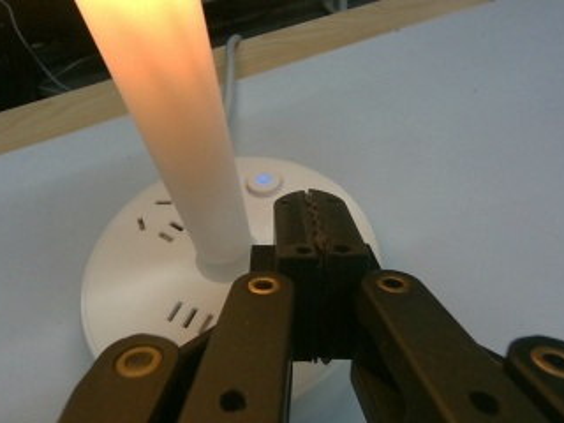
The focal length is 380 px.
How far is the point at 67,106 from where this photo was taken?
0.313 m

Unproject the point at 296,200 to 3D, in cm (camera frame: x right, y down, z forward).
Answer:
(0.4, -0.3, 9.6)

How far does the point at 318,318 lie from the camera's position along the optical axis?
0.077 meters

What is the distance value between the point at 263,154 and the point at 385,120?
0.080 meters

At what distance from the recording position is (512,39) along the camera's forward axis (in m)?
0.291

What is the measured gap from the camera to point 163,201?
169 mm

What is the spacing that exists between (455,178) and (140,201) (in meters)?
0.160

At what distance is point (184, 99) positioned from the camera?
8.5 centimetres

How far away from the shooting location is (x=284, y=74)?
11.19 inches

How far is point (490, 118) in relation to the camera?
0.768ft

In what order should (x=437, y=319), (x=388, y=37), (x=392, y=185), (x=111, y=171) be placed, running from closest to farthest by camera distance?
(x=437, y=319) → (x=392, y=185) → (x=111, y=171) → (x=388, y=37)

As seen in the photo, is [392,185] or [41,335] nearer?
[41,335]

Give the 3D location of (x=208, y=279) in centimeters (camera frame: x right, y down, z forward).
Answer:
(-2.7, 2.5, 14.1)

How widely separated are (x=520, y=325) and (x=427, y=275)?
0.127 feet

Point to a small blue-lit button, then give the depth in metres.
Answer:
(263, 182), 0.168 metres

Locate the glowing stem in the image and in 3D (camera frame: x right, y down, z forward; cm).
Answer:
(178, 133), at (-2.5, -1.9, 9.2)

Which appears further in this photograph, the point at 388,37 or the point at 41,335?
the point at 388,37

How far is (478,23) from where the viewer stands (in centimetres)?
31.0

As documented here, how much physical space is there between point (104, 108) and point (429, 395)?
32.1 centimetres
